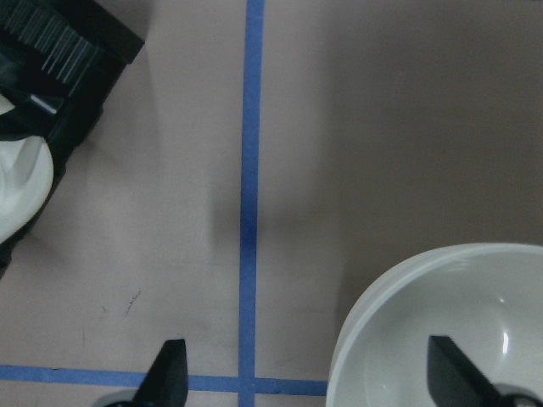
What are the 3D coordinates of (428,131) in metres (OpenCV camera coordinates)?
(0.087, -0.041, 0.222)

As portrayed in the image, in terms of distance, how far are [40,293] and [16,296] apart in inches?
0.58

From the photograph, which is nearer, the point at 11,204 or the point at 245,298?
the point at 11,204

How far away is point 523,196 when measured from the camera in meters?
0.225

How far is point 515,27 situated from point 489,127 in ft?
0.182

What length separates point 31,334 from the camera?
239 mm

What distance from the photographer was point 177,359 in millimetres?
134

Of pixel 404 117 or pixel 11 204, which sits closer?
pixel 11 204

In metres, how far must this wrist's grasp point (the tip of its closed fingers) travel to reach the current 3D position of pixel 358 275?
0.082

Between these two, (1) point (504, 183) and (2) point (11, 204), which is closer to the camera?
(2) point (11, 204)

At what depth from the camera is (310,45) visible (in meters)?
0.216

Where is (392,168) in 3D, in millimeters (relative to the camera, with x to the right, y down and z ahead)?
(68, -21, 224)

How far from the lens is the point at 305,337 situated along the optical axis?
23.7 centimetres

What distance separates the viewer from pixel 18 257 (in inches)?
9.22

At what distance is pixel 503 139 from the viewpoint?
222mm

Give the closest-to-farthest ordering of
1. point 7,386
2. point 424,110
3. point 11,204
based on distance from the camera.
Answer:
point 11,204 < point 424,110 < point 7,386

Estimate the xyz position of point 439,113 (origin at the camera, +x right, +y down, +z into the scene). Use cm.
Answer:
(9.3, -5.2, 22.0)

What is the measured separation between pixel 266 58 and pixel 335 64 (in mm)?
38

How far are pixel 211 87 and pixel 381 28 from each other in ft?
0.324

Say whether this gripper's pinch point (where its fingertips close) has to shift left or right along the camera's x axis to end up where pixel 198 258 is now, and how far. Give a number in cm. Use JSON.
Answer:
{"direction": "left", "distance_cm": 5.7}

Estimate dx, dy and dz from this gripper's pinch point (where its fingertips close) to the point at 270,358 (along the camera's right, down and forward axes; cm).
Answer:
(-1.5, 3.6, 7.8)

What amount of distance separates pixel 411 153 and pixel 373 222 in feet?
0.146

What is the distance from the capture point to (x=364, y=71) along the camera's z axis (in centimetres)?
21.8

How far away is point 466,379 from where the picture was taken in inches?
4.52

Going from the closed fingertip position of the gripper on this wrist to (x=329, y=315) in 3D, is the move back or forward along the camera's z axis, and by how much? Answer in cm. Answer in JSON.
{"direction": "forward", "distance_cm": 7.5}

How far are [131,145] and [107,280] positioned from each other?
82 mm

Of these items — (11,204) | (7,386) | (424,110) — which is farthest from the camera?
(7,386)
